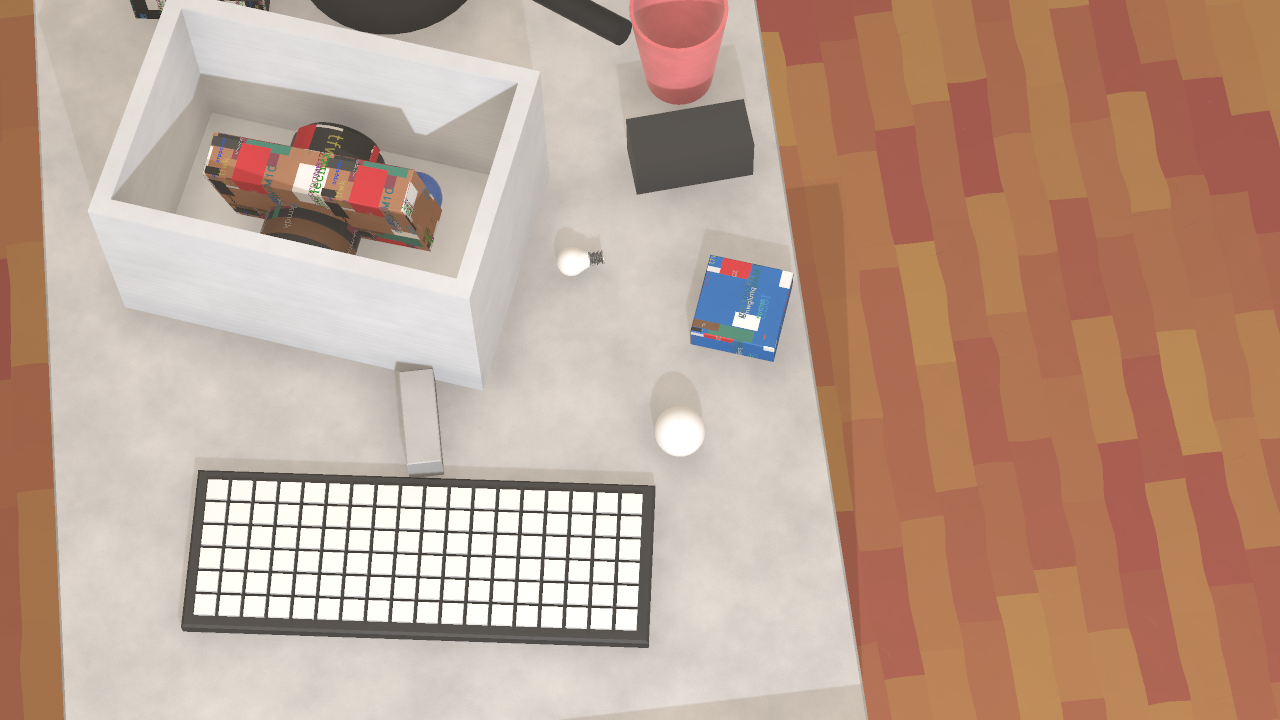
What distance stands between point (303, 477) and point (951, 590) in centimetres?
89.7

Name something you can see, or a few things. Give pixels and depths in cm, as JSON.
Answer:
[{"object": "ball", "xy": [679, 431], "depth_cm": 237.6}]

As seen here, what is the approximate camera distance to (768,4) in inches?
131.83

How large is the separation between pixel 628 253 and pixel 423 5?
10.78 inches

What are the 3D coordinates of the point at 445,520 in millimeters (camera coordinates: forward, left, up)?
(2374, 151, -124)

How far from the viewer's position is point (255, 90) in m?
2.48

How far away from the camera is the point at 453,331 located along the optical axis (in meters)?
2.34

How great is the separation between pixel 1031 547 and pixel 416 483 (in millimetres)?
903

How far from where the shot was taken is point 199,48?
8.006 ft

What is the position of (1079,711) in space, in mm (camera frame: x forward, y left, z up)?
(3011, -432, -346)

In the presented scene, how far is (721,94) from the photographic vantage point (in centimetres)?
254.2

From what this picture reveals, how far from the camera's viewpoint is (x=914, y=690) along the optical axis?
3023mm

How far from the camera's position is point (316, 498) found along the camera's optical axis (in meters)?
2.38

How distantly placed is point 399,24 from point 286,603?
1.696 feet

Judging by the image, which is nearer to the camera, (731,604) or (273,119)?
(731,604)

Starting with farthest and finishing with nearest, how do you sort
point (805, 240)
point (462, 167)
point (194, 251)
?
point (805, 240), point (462, 167), point (194, 251)

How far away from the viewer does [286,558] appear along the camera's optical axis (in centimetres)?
236.0

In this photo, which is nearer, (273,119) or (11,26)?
(273,119)
